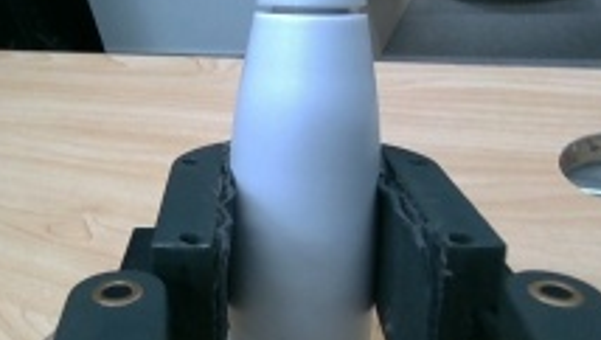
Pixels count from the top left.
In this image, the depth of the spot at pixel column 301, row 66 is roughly 8.7 cm.
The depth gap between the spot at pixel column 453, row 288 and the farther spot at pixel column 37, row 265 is 22.2 cm.
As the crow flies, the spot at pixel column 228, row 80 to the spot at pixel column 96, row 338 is 36.4 cm.
